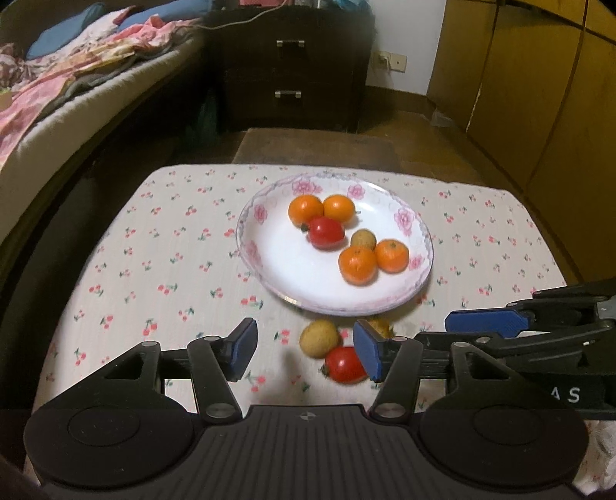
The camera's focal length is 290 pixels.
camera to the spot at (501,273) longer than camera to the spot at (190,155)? Nope
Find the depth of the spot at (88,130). ~0.276 m
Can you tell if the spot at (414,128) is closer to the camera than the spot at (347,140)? Nope
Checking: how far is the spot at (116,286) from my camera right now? ~0.236 m
